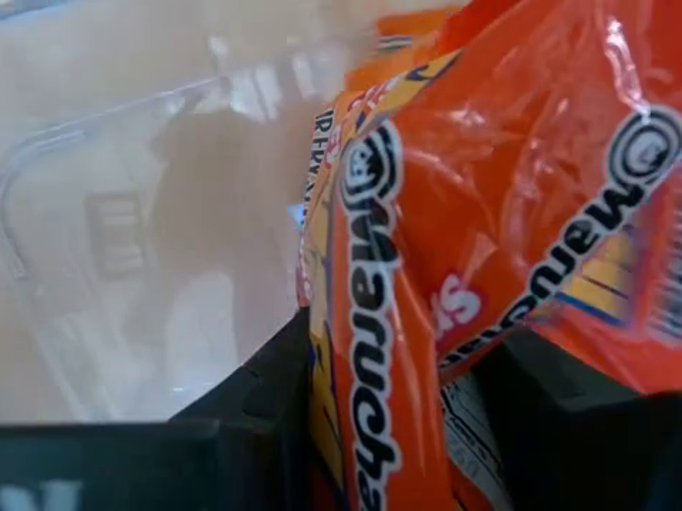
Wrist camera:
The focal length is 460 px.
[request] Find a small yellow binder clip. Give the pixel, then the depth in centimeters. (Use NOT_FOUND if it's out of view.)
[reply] NOT_FOUND
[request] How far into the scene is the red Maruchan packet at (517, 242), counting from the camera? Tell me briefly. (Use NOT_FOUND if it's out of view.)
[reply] It's 6.0 centimetres away.
